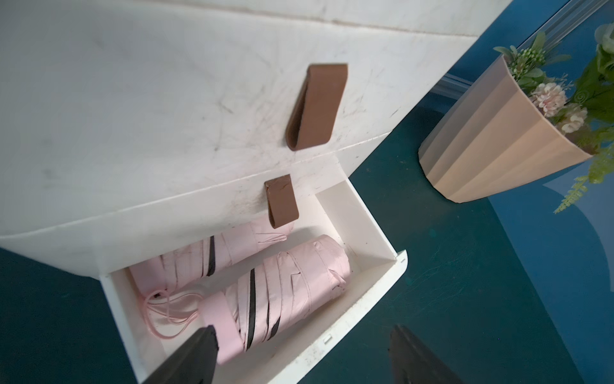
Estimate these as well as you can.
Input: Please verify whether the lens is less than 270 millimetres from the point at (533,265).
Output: No
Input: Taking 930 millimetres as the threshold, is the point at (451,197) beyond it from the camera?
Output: No
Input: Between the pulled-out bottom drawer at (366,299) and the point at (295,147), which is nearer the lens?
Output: The point at (295,147)
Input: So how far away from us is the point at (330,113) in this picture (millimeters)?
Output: About 100 millimetres
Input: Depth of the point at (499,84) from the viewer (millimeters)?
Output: About 296 millimetres
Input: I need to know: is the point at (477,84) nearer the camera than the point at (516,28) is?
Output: Yes
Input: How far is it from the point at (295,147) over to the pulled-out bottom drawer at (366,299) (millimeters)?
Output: About 154 millimetres
